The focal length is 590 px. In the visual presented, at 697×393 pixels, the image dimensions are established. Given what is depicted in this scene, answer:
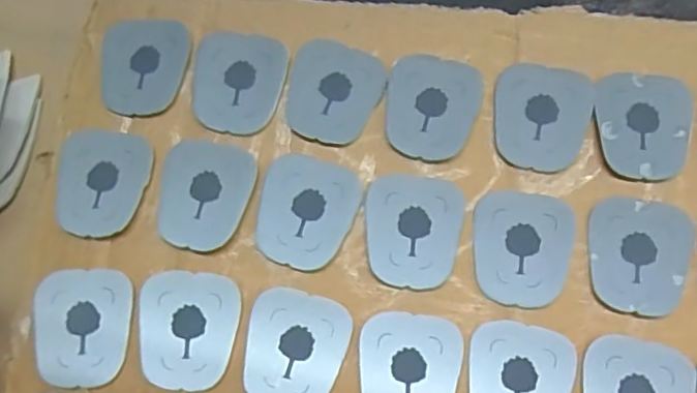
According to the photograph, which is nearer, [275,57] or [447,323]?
[447,323]

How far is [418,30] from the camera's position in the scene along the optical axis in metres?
0.221

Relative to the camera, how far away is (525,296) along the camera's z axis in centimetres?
19.8

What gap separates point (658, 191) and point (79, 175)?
0.204 meters

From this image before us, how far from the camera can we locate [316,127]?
21.0 cm

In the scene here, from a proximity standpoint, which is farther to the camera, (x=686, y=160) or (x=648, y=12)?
(x=648, y=12)

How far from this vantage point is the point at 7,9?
0.841ft

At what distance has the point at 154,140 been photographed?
211 millimetres

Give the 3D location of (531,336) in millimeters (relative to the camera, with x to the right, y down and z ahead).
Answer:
(61, 47, 196)

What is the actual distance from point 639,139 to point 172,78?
170mm

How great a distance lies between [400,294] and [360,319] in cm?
1.6

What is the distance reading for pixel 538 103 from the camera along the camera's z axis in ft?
0.691

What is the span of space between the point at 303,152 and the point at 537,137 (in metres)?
0.084

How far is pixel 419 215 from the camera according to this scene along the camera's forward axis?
204mm

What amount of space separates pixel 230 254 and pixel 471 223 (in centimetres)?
8.4

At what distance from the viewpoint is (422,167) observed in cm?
20.9

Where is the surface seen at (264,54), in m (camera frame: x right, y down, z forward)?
(-0.031, -0.053, 0.219)

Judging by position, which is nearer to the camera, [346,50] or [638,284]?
[638,284]

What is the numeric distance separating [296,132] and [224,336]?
7.5 cm

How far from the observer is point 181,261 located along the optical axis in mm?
202

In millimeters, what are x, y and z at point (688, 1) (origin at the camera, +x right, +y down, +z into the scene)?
(130, -75, 224)
